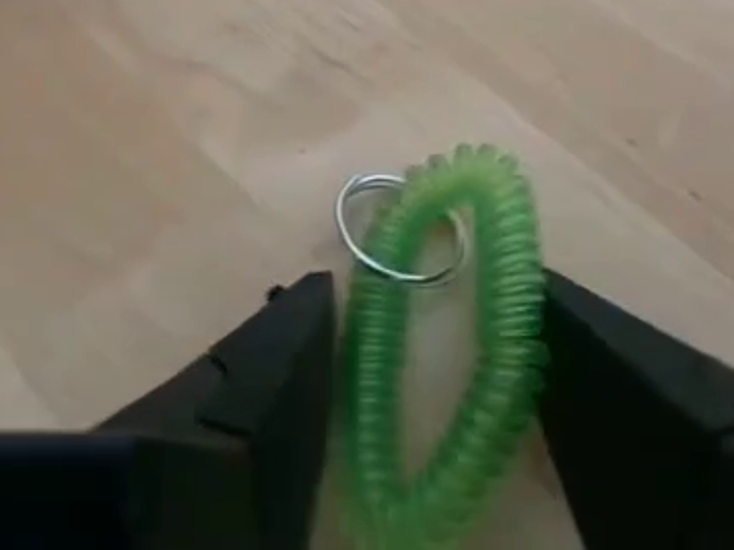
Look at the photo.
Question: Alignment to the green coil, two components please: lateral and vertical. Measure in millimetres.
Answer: left 4 millimetres; down 15 millimetres

